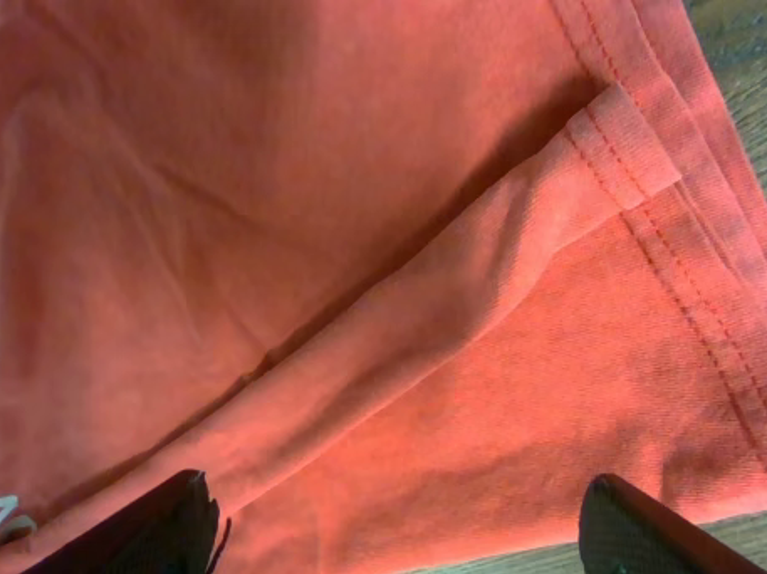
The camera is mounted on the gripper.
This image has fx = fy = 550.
To point right at the T-shirt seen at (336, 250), the image-frame shift for the gripper is up.
With respect to the fingers, the T-shirt is located on the left.
Counting only the direction the gripper points, the T-shirt is ahead of the jaw tips by 0.09 metres.
